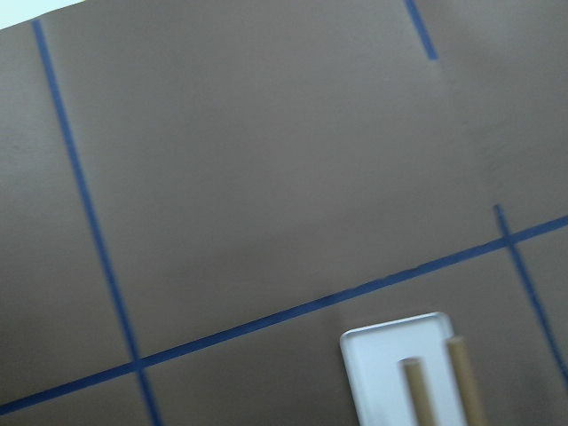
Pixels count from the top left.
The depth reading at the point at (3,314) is 42.9 centimeters.
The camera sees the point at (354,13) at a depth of 45.2 centimeters.
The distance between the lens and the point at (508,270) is 41.5 centimeters.
